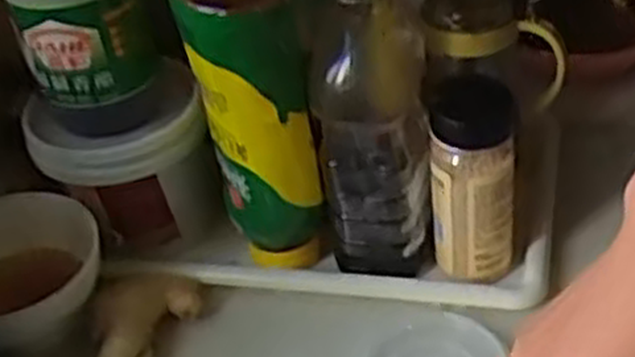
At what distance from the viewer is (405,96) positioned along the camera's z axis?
2.227 feet

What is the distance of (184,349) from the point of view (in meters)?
0.692

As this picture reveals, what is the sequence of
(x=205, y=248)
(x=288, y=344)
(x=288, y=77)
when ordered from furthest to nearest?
(x=205, y=248)
(x=288, y=344)
(x=288, y=77)

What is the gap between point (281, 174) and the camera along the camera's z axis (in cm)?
63.0

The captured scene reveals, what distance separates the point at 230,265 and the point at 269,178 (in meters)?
0.114

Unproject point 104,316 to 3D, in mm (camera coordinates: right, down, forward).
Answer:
(-150, 100, 687)

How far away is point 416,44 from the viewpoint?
658 millimetres

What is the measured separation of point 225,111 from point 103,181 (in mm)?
123

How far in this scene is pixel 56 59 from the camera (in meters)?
0.649

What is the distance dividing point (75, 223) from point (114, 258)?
0.039 meters

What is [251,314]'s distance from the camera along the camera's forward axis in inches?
27.61

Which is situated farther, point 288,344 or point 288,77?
point 288,344

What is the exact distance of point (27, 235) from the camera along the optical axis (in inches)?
28.72

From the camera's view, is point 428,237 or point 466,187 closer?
point 466,187

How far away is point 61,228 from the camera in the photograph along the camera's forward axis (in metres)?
0.732

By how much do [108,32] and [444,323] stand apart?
30.1 cm

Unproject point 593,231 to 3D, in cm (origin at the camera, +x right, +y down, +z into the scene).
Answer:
(21.4, 4.1, 70.7)

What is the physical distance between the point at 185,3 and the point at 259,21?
0.048m

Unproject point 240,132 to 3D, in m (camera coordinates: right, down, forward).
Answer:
(-0.048, -0.029, 0.616)

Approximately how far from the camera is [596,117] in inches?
32.48

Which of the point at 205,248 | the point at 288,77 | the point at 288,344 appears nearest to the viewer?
the point at 288,77

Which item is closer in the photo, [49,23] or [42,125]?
[49,23]

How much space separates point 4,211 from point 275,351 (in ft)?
0.752
